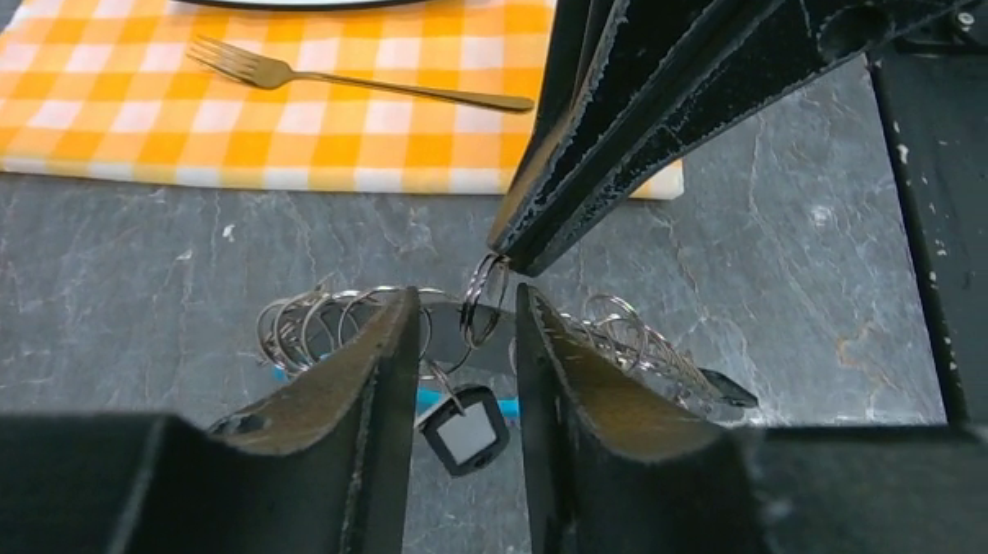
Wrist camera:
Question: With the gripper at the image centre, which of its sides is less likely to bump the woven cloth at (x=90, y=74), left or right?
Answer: right

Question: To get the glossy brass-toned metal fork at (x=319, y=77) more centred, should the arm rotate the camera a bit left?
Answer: yes

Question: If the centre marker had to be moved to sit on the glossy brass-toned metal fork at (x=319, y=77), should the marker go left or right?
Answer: left

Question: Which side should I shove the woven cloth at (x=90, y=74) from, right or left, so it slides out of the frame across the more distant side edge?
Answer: left

